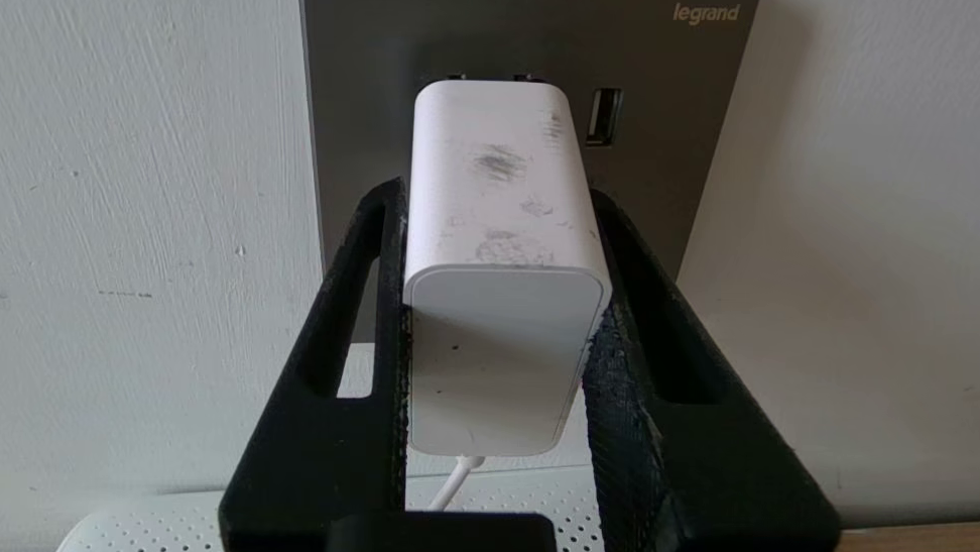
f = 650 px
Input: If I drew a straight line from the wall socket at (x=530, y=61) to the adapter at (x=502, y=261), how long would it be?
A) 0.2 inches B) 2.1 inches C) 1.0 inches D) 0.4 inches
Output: B) 2.1 inches
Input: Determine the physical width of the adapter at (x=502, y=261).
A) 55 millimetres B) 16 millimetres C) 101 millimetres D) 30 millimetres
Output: D) 30 millimetres
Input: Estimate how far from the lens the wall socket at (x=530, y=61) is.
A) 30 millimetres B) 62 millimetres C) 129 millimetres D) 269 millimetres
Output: C) 129 millimetres
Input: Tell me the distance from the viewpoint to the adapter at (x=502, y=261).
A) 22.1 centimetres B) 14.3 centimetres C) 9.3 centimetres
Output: C) 9.3 centimetres
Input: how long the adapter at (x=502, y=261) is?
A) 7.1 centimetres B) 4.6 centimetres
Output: A) 7.1 centimetres
